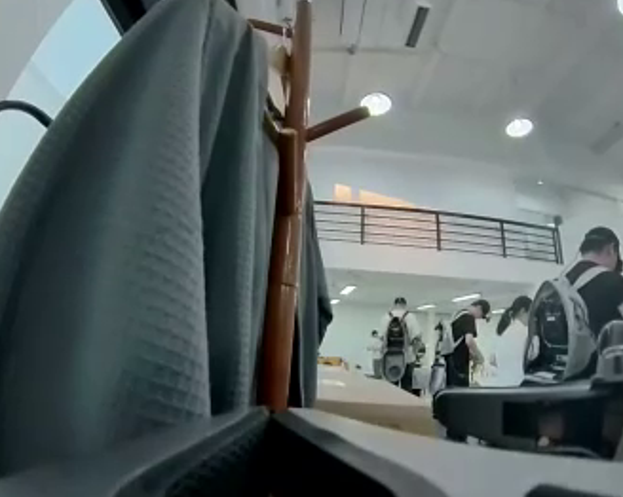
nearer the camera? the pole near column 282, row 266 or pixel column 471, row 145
That would be the pole near column 282, row 266.
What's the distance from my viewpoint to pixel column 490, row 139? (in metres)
5.31 meters from the camera.
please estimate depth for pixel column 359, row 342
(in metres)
It's roughly 5.34 meters from the lens.
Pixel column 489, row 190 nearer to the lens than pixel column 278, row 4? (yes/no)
No
